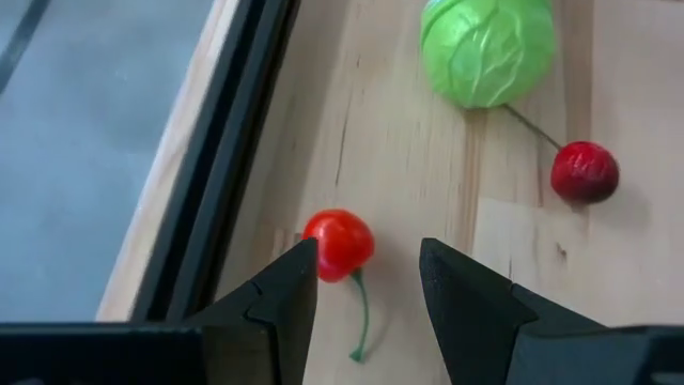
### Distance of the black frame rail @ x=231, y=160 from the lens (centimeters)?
13.0

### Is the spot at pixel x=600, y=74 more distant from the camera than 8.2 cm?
Yes

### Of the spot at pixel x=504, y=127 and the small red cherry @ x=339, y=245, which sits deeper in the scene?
spot at pixel x=504, y=127

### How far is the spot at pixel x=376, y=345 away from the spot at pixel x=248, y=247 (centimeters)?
6.0

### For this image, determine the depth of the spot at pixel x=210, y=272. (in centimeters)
12.6

